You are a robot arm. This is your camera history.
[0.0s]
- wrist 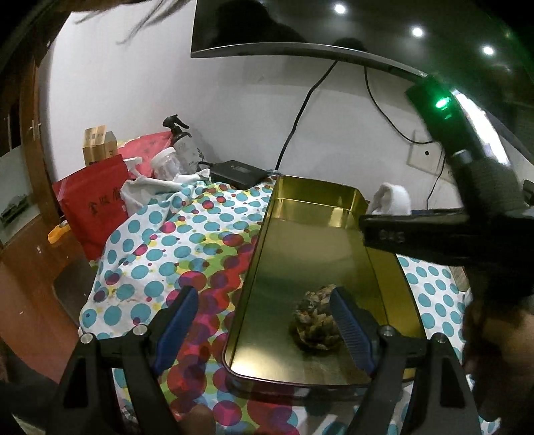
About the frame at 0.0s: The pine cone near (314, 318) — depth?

~143 mm.

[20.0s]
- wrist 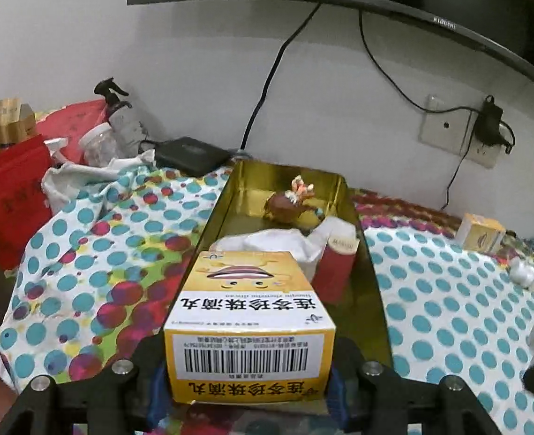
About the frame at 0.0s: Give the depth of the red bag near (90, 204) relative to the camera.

~265 mm.

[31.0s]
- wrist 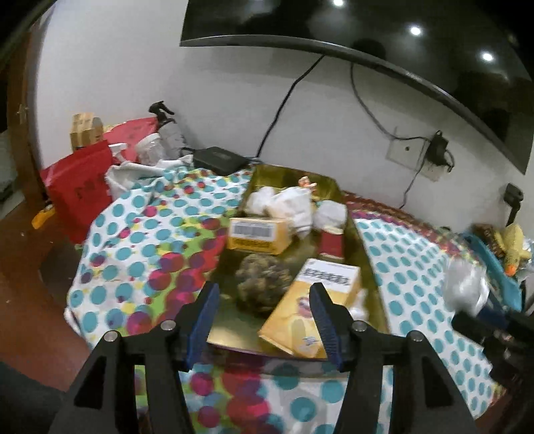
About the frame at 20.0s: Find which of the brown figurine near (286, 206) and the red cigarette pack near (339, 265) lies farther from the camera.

The brown figurine.

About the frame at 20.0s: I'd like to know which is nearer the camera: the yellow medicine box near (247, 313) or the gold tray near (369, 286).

The yellow medicine box.

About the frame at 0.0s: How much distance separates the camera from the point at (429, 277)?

~239 mm.

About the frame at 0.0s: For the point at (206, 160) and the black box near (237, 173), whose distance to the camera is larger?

The point at (206, 160).

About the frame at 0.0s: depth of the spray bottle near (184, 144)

~461 mm.

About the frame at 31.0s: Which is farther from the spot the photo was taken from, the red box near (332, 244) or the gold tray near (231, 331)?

The red box.

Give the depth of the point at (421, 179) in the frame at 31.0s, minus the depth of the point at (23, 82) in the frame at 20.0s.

-152 mm.

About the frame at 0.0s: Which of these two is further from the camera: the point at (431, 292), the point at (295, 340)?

The point at (431, 292).

